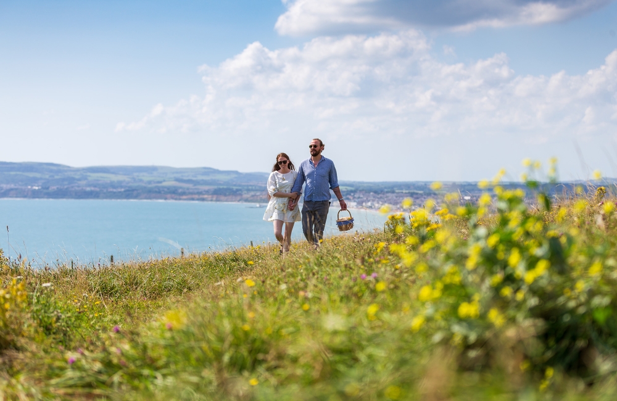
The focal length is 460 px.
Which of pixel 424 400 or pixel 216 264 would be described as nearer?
pixel 424 400

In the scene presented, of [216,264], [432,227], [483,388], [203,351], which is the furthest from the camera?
[216,264]

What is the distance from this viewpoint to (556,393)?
2.62 m

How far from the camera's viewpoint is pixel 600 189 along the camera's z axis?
7965mm

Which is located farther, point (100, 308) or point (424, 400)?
point (100, 308)

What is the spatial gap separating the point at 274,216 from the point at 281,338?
622cm

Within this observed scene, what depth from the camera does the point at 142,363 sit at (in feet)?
12.8

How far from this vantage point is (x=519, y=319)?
2.78m

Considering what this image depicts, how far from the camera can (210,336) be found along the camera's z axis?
361 centimetres

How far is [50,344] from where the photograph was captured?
4.80 m

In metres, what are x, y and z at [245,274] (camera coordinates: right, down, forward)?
(-1.04, 1.23, 7.73)

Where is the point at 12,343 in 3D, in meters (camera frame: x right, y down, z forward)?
(-2.97, 1.44, 4.66)

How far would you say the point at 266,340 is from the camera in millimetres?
3578

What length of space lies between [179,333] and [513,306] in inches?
100

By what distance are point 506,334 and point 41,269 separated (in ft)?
29.4

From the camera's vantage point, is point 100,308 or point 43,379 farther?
point 100,308

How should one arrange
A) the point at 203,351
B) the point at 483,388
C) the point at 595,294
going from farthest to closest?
the point at 203,351 > the point at 595,294 > the point at 483,388

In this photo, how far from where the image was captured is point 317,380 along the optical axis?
3.10 metres

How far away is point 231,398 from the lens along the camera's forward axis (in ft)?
10.0

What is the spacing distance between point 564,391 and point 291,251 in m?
6.04

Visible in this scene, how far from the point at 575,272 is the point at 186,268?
25.8ft

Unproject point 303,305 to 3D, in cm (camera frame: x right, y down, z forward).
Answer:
(-5, 97, 432)

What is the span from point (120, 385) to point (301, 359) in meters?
1.62
